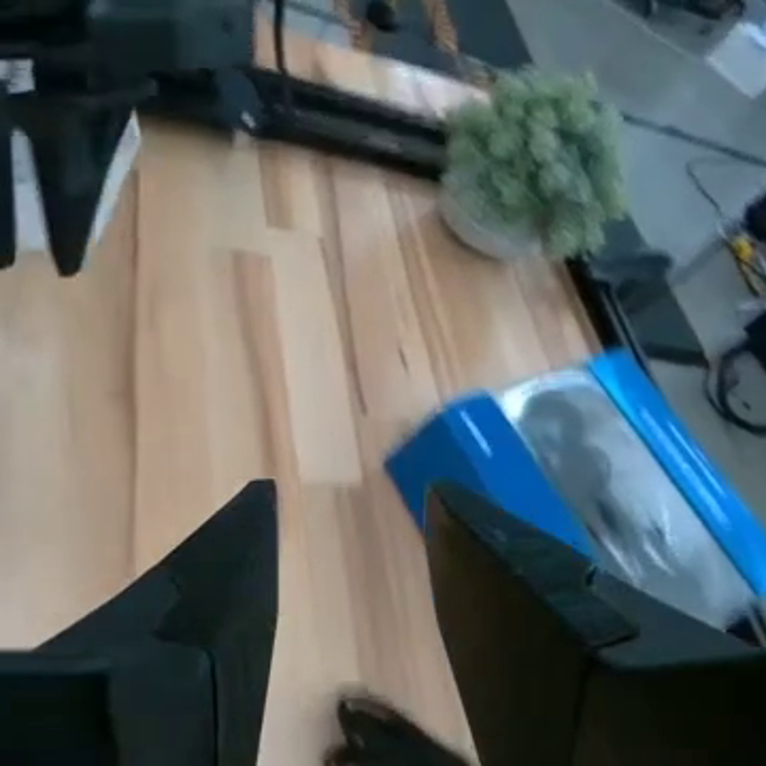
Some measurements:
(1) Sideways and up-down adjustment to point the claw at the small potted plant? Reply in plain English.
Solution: I'd say 16.1 centimetres right and 1.2 centimetres up.
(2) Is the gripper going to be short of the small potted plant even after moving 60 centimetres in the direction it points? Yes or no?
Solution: No.
